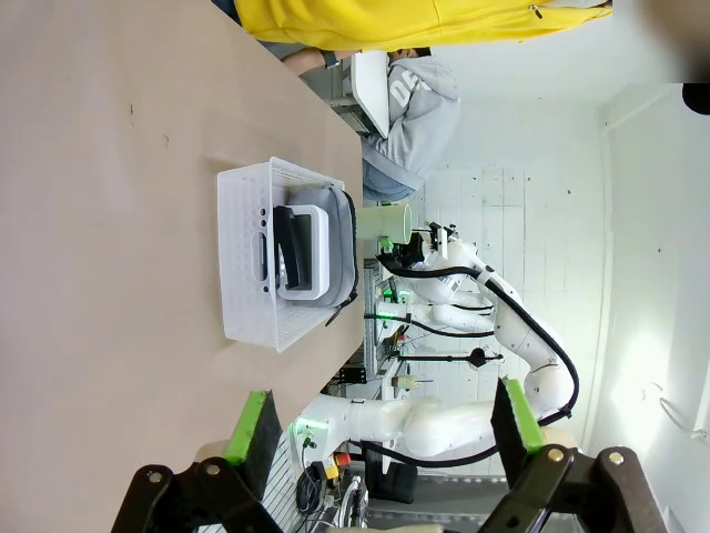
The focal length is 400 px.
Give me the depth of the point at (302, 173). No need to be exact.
About 0.5 meters from the camera.
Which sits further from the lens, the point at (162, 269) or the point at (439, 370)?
The point at (439, 370), it's more distant.
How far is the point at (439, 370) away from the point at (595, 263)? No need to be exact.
I'd say 1.7 meters.
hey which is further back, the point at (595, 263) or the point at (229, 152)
I'd go with the point at (595, 263).
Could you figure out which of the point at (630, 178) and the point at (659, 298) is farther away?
The point at (630, 178).
